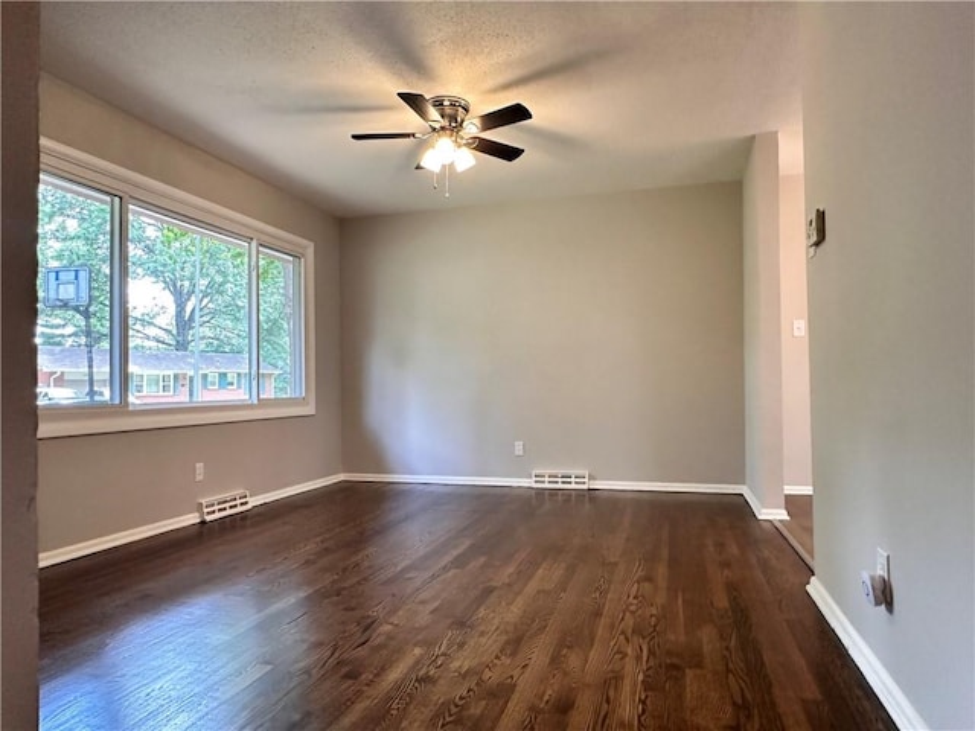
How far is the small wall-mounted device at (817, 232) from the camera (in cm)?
230.5
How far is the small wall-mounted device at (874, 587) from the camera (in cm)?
167.0
